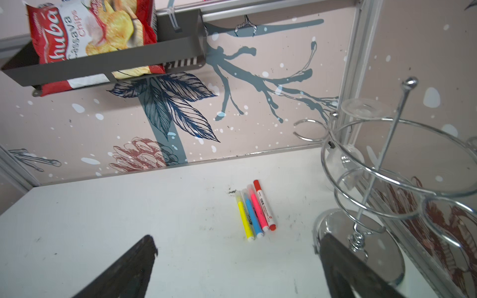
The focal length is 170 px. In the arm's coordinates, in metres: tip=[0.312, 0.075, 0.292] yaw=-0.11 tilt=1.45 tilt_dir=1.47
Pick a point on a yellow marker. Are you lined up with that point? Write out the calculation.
Yellow marker: pixel (243, 219)
Spot straight below the gripper: below the image
Gap right in the image: about -0.011 m
Gap up in the image: about 0.196 m
Image right, in the arm's axes = (cos(yaw), sin(yaw)) = (cos(-0.11), sin(-0.11)) = (0.994, -0.110)
Image up, in the arm's axes = (-sin(yaw), cos(yaw)) = (0.110, 0.994)
Move = gap right * image right + gap up * image up = -0.011 * (0.994, -0.110) + 0.196 * (0.110, 0.994) = (0.011, 0.196) m
Goal = tip + move = (0.312, 0.075) + (0.011, 0.196) = (0.323, 0.271) m
Length of the move = sqrt(0.011^2 + 0.196^2) = 0.196 m
Lined up (within 0.02 m)? 0.196 >= 0.02, so no
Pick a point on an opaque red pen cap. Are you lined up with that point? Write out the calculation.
Opaque red pen cap: pixel (256, 184)
Spot straight below the gripper: below the image
Gap right in the image: about 0.032 m
Gap up in the image: about 0.292 m
Image right, in the arm's axes = (cos(yaw), sin(yaw)) = (cos(-0.11), sin(-0.11)) = (0.994, -0.110)
Image up, in the arm's axes = (-sin(yaw), cos(yaw)) = (0.110, 0.994)
Move = gap right * image right + gap up * image up = 0.032 * (0.994, -0.110) + 0.292 * (0.110, 0.994) = (0.064, 0.287) m
Goal = tip + move = (0.312, 0.075) + (0.064, 0.287) = (0.376, 0.362) m
Length of the move = sqrt(0.064^2 + 0.287^2) = 0.294 m
Lined up (within 0.02 m)? 0.294 >= 0.02, so no
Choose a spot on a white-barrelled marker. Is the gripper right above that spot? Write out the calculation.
White-barrelled marker: pixel (266, 208)
Spot straight below the gripper: below the image
Gap right in the image: about 0.047 m
Gap up in the image: about 0.213 m
Image right, in the arm's axes = (cos(yaw), sin(yaw)) = (cos(-0.11), sin(-0.11)) = (0.994, -0.110)
Image up, in the arm's axes = (-sin(yaw), cos(yaw)) = (0.110, 0.994)
Move = gap right * image right + gap up * image up = 0.047 * (0.994, -0.110) + 0.213 * (0.110, 0.994) = (0.070, 0.207) m
Goal = tip + move = (0.312, 0.075) + (0.070, 0.207) = (0.382, 0.282) m
Length of the move = sqrt(0.070^2 + 0.207^2) = 0.219 m
Lined up (within 0.02 m)? 0.219 >= 0.02, so no
